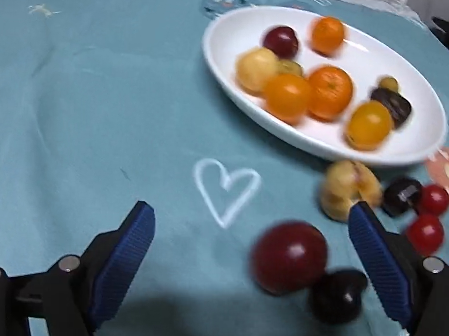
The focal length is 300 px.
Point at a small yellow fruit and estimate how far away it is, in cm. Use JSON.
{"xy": [350, 183], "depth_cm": 17.3}
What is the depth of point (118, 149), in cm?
18.5
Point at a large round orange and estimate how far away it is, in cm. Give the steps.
Pixel: (332, 83)
Endpoints: (330, 65), (331, 120)
Size in pixels = sqrt((331 - 330)^2 + (120 - 65)^2) = 55 px
True size: about 4.5 cm
Depth = focal length * true size / size in pixels = 300 * 4.5 / 55 = 24.5 cm
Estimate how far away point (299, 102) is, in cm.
21.5
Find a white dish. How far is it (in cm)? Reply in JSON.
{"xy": [238, 31], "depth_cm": 30.6}
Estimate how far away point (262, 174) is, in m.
0.198
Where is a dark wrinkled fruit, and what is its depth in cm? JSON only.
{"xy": [337, 294], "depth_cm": 12.5}
